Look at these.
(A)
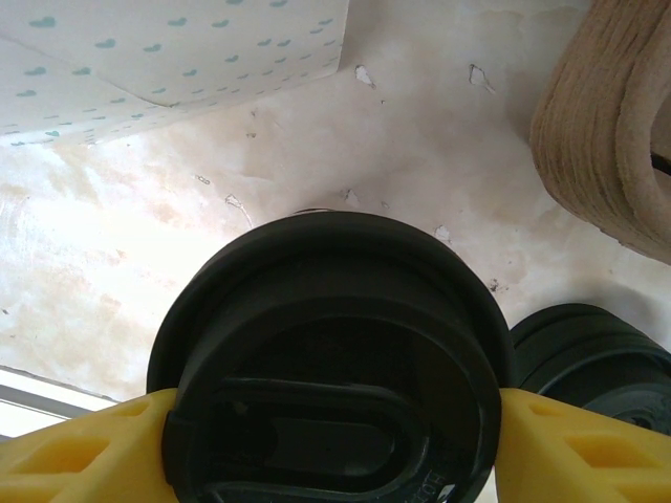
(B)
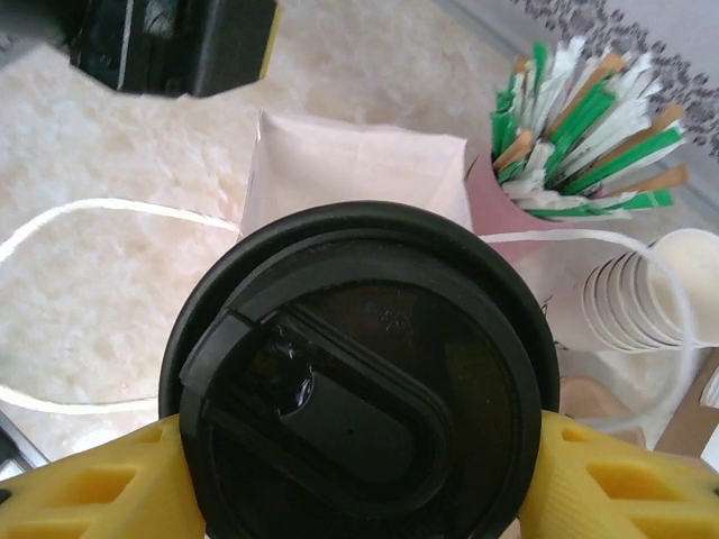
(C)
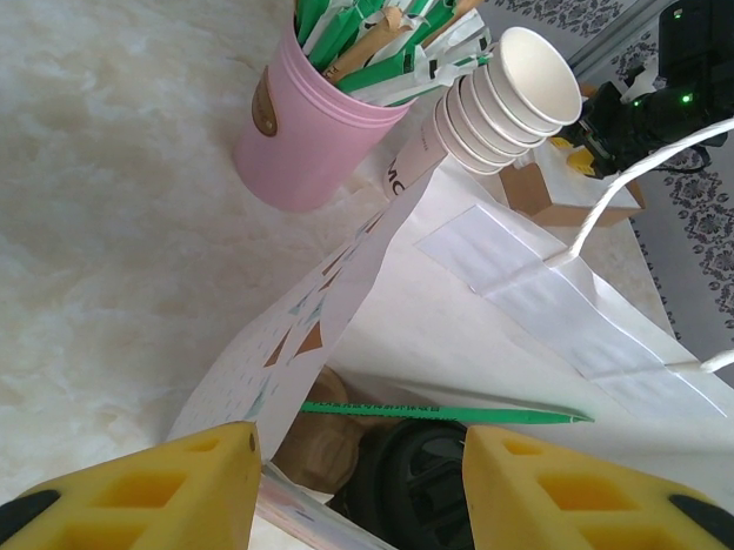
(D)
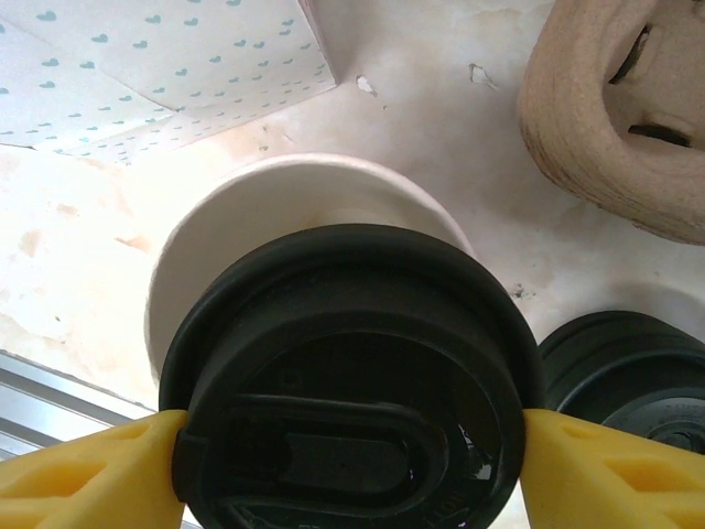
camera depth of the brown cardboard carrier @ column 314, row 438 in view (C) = 32.6 centimetres
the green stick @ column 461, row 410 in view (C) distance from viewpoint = 28.1 centimetres
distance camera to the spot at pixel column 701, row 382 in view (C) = 19.2 centimetres
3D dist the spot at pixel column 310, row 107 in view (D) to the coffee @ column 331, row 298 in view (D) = 14.9 centimetres
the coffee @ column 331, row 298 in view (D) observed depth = 7.8 centimetres
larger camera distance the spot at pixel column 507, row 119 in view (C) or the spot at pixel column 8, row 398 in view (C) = The spot at pixel column 507, row 119 in view (C)
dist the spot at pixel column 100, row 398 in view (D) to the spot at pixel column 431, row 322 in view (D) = 23.2 centimetres
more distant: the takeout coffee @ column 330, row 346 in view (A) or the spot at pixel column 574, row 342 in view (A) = The spot at pixel column 574, row 342 in view (A)
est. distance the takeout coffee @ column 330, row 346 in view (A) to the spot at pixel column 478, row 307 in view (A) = 3.8 centimetres
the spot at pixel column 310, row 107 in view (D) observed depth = 20.3 centimetres
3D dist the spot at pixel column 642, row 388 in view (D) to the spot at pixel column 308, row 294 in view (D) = 14.9 centimetres
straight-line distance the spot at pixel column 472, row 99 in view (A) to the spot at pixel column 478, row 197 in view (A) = 4.5 centimetres
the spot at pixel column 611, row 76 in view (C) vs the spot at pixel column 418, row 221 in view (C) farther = The spot at pixel column 611, row 76 in view (C)
